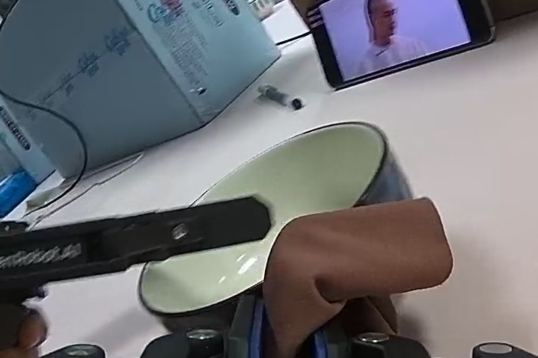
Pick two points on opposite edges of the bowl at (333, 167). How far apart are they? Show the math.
Physical size ~ 10.8 cm
Edges: (146, 308), (386, 138)
Size in pixels = sqrt((386 - 146)**2 + (308 - 138)**2) = 294 px
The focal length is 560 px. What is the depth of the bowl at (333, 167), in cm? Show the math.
Depth = focal length * physical size / size in pixels = 560 * 10.8 / 294 = 20.6 cm
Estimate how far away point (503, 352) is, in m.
0.089
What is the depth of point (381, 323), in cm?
12.6
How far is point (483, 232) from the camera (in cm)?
21.7
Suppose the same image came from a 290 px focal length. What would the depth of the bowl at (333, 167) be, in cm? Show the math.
Depth = focal length * physical size / size in pixels = 290 * 10.8 / 294 = 10.7 cm
